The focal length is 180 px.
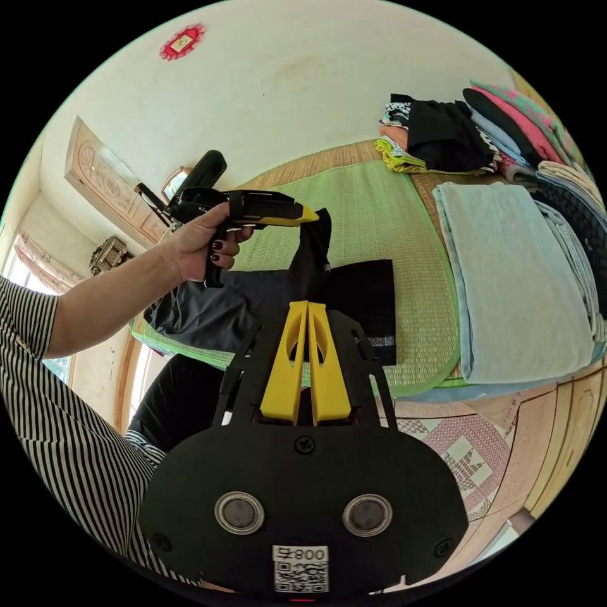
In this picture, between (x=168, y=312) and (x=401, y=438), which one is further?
(x=168, y=312)

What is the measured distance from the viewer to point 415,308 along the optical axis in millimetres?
205

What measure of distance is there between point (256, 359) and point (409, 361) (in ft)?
0.602

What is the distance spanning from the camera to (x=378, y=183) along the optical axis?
1.121ft

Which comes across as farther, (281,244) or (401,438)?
(281,244)

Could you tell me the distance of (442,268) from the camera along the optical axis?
20.9 centimetres

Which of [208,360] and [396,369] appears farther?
[208,360]

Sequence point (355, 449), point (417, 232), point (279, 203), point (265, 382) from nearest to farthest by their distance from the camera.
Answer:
point (355, 449)
point (265, 382)
point (279, 203)
point (417, 232)

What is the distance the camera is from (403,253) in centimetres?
24.6

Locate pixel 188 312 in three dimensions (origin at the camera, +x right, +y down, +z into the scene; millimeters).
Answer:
(-312, 8, 413)

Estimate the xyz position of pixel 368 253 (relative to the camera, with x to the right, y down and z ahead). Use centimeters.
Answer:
(10.6, -9.1, 27.4)

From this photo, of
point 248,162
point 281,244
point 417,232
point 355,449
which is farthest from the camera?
point 248,162

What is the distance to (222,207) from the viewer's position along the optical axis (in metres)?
0.161

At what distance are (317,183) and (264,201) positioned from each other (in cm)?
38.0

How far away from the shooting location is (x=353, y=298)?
0.246 meters

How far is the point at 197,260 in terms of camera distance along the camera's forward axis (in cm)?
18.4

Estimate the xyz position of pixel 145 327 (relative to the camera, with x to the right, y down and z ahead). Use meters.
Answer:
(-0.666, 0.077, 0.559)

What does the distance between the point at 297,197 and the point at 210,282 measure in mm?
390

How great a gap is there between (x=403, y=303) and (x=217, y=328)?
0.330 m

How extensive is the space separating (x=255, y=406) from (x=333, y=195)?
0.461 meters

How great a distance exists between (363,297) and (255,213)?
176 mm

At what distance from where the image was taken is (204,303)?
38.9 centimetres

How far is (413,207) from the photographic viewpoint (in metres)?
0.274
